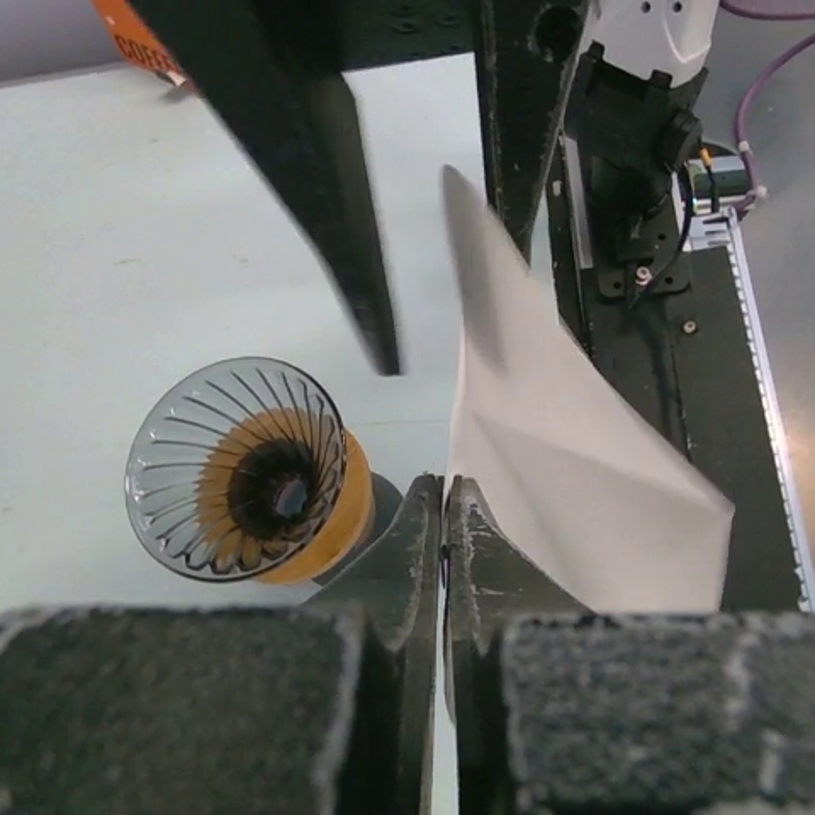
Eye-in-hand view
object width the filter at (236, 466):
12.0cm
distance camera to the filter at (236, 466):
37.0cm
